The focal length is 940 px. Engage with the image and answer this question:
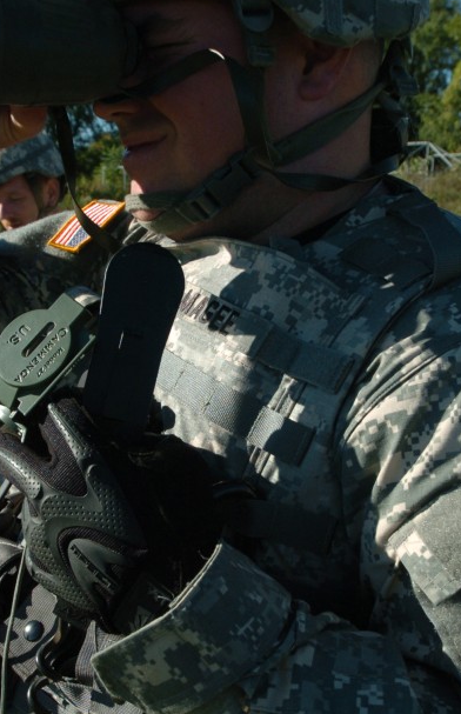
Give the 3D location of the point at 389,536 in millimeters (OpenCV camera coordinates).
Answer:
(220, 249, 1291)

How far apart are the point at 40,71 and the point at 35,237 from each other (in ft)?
3.00

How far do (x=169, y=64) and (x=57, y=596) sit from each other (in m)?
0.86

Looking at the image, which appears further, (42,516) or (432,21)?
(432,21)

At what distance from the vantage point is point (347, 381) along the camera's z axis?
1411mm

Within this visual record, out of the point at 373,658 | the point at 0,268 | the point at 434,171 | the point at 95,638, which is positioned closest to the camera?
the point at 373,658

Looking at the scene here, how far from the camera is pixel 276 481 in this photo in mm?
1426

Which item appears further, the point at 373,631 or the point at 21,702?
the point at 21,702

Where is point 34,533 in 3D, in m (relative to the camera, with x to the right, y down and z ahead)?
(-0.28, 0.25, 1.32)

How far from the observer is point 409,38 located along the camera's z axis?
178 centimetres

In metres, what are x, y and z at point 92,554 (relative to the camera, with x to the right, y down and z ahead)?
(-0.19, 0.27, 1.26)

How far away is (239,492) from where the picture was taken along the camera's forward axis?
138 cm

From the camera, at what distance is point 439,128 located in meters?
41.8

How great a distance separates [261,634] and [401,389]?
39 centimetres

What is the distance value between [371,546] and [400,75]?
895mm

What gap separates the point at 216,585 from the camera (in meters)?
1.22

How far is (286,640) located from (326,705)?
0.10m

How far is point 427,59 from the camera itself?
180 feet

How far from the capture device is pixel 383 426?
1.33 meters

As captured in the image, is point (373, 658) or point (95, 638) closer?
point (373, 658)

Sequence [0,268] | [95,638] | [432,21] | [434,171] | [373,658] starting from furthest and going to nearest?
[432,21] > [434,171] > [0,268] > [95,638] > [373,658]

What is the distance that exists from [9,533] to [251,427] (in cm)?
63

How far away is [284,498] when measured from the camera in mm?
1420
